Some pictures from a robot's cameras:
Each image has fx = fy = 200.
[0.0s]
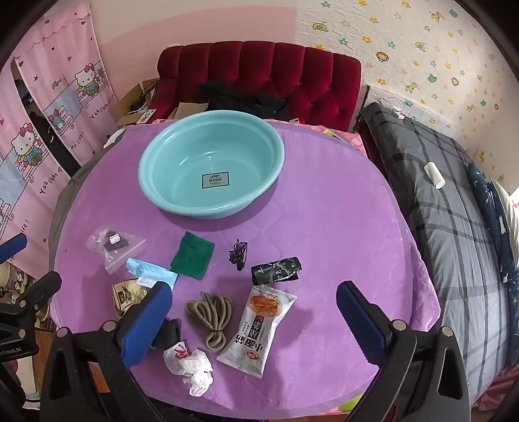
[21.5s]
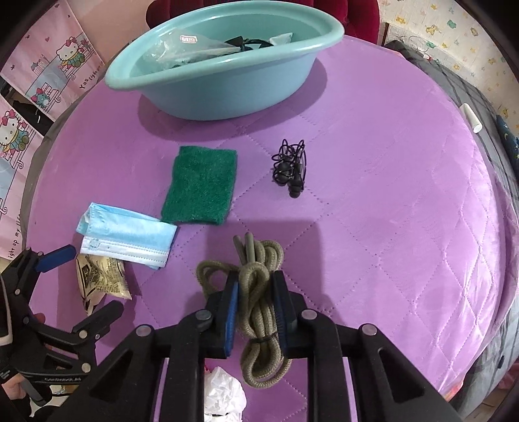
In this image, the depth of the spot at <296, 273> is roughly 147 millimeters.
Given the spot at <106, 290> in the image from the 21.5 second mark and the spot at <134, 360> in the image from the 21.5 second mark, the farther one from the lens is the spot at <106, 290> in the image from the 21.5 second mark.
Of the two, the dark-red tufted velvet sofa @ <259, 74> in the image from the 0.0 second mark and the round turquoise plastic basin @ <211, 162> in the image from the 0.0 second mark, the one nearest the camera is the round turquoise plastic basin.
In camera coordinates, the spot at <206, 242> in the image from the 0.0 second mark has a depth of 339 millimeters.
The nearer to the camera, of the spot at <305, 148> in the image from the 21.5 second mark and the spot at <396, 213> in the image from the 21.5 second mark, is the spot at <396, 213> in the image from the 21.5 second mark.
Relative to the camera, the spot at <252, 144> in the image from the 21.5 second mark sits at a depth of 182 millimeters.
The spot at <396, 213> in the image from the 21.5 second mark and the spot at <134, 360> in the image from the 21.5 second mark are 203 millimeters apart.
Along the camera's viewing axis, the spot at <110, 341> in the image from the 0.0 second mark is 52 millimeters out.
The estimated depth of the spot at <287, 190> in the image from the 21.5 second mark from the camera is 165 millimeters.
